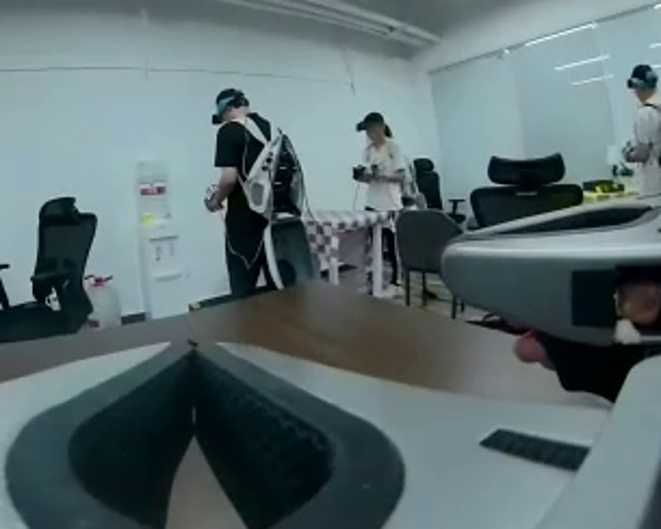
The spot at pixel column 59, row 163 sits 1.7 m from the camera.
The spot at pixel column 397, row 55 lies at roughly 4.2 m from the camera.
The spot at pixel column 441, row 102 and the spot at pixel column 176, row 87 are 3.6 m apart.
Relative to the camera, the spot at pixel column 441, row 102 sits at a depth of 4.4 m.
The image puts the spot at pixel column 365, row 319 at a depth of 0.8 m.
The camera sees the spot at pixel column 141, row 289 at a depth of 2.3 m.
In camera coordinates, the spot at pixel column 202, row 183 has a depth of 2.5 m.
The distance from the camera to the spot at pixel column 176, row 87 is 2.2 m.
